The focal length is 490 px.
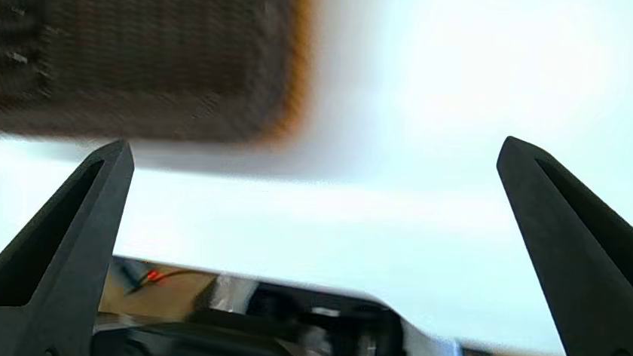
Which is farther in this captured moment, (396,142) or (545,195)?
(396,142)

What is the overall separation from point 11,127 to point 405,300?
359mm

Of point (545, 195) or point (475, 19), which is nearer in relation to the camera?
point (545, 195)

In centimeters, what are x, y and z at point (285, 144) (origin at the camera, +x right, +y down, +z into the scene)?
(-2.8, -3.0, 43.0)

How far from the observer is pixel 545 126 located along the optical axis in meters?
0.38

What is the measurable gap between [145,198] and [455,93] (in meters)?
0.30

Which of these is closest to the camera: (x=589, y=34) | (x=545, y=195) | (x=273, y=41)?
(x=545, y=195)

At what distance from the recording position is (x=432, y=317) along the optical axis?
15.79 inches

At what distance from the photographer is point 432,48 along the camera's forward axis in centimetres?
39.5

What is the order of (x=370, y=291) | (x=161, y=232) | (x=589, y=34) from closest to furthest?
(x=589, y=34) < (x=370, y=291) < (x=161, y=232)

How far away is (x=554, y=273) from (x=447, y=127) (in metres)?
0.30

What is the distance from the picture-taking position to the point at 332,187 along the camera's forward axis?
0.42m

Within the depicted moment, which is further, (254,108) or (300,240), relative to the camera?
(300,240)

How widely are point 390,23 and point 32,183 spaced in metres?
0.41

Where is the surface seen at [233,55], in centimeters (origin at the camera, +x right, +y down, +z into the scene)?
(-7.6, -11.0, 43.2)

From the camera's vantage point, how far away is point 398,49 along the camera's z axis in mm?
402

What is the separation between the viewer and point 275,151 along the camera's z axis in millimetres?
433

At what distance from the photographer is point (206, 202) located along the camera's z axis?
454 mm

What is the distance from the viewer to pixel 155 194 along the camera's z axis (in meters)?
0.47

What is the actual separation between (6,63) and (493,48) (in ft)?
1.46

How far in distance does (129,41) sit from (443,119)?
0.30 m

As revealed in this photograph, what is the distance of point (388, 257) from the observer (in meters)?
0.41

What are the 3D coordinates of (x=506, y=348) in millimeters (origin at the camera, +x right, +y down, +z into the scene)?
(144, 131, 387)
